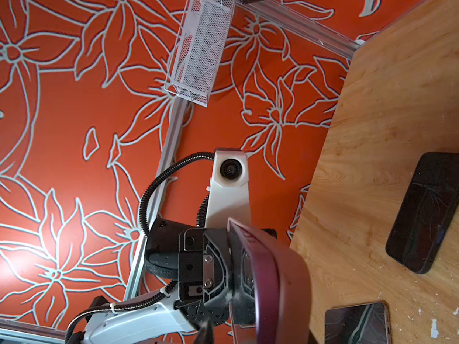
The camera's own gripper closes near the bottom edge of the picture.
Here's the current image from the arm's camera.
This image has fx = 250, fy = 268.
* **left or right from the gripper to the phone at pixel (442, 172):** right
